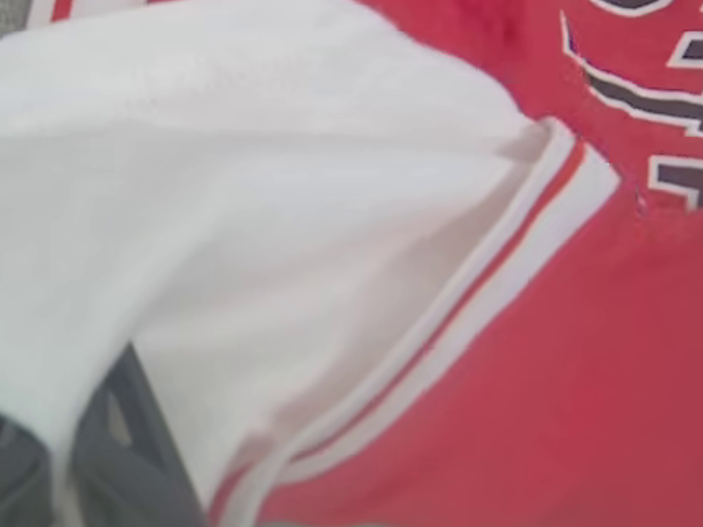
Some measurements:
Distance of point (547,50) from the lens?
About 21 centimetres.
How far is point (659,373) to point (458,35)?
About 9 centimetres.
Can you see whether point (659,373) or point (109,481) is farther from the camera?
Point (659,373).
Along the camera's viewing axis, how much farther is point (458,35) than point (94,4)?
About 5 centimetres.
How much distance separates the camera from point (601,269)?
About 20 centimetres.
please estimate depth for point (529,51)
About 20 centimetres.
